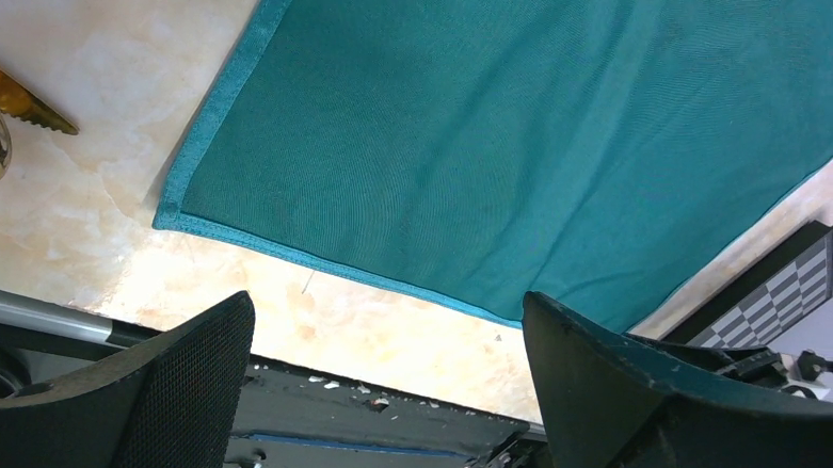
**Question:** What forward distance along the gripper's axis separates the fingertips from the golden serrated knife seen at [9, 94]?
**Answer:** 40mm in the pointing direction.

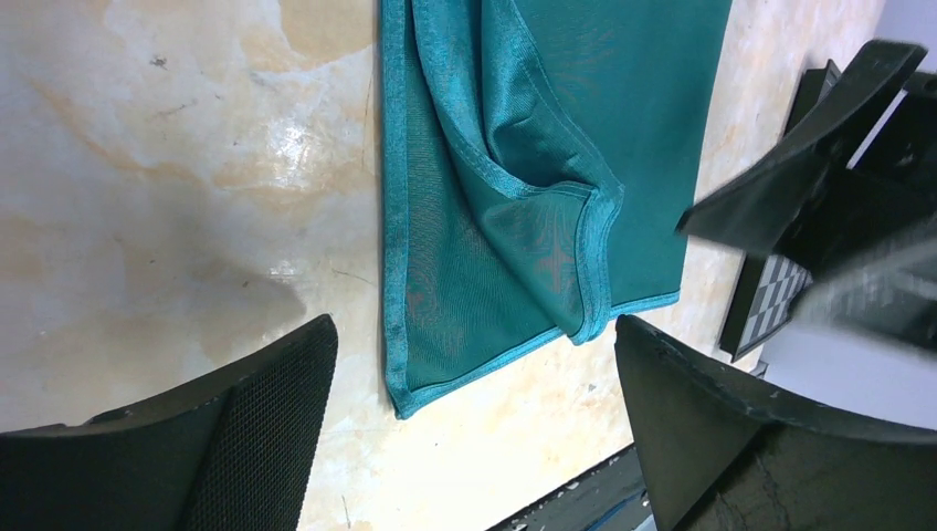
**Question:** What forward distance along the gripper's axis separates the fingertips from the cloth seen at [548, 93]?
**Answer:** 104mm in the pointing direction.

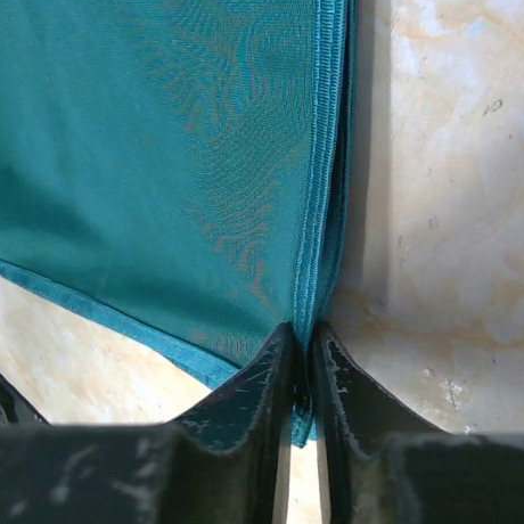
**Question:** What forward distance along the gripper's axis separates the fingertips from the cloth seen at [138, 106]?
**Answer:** 63mm in the pointing direction.

